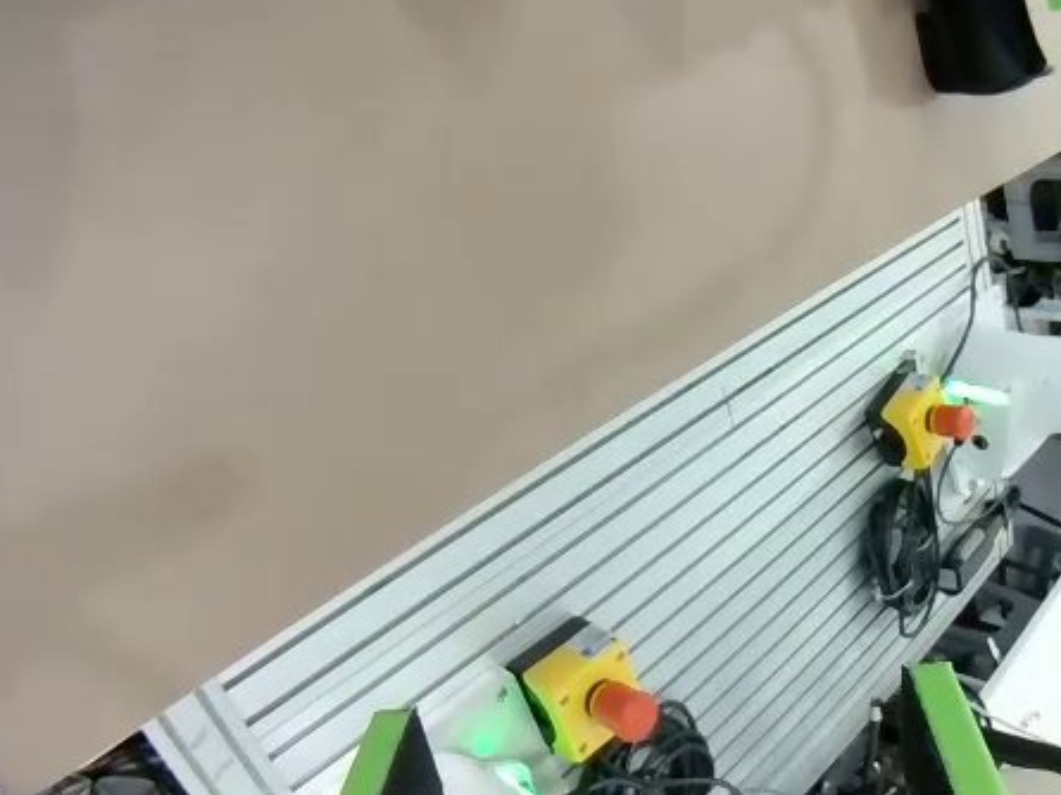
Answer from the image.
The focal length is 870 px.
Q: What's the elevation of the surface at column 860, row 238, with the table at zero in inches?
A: 0.0
